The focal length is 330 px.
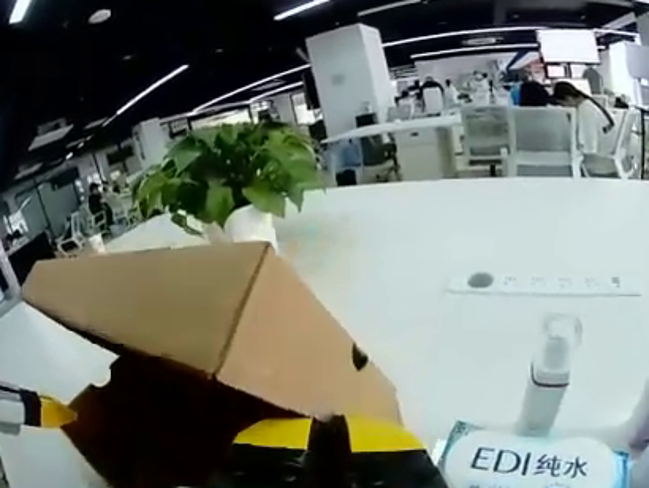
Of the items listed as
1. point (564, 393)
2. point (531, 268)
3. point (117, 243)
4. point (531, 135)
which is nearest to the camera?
point (564, 393)

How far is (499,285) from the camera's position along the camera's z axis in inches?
16.38

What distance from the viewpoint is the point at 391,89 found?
17.692 feet

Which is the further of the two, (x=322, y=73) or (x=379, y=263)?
(x=322, y=73)

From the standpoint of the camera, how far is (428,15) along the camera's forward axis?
4.794 meters

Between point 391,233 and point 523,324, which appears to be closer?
point 523,324

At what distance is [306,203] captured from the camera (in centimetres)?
106.4

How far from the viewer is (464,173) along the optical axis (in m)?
3.149

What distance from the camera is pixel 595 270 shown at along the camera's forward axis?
0.374 metres

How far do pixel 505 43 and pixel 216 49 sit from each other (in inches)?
203.87

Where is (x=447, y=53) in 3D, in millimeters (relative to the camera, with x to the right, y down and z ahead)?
(2355, -3745, 5437)

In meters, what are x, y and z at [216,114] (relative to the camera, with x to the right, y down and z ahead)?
(-2.074, -2.485, 5.839)

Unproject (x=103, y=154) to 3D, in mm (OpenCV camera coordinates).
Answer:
(-4417, -1838, 5475)

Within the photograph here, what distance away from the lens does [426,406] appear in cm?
27.5

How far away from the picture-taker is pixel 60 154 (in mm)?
4822

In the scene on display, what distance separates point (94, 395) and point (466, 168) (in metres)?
3.312

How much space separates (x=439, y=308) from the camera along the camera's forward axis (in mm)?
411

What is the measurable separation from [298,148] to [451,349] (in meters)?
0.466

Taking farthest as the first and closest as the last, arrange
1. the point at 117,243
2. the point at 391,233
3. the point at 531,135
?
the point at 531,135 > the point at 117,243 > the point at 391,233

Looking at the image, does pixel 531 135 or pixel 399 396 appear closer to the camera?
pixel 399 396

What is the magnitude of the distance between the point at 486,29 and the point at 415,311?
6.685m

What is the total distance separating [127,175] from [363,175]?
14.771ft

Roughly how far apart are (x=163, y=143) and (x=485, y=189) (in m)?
6.346
